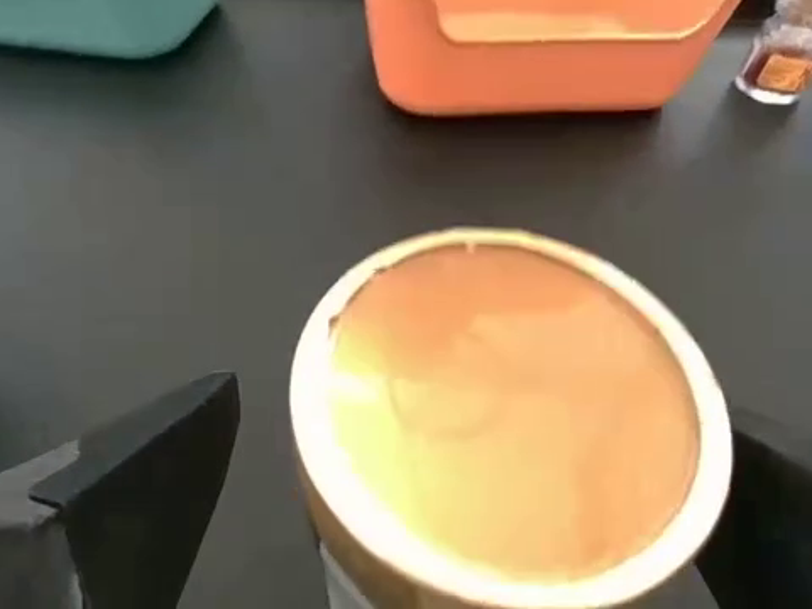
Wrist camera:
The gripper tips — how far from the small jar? About 35.2 centimetres
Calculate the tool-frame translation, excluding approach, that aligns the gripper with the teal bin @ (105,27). 17.5 centimetres left and 10.3 centimetres up
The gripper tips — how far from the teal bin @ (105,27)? About 33.1 centimetres
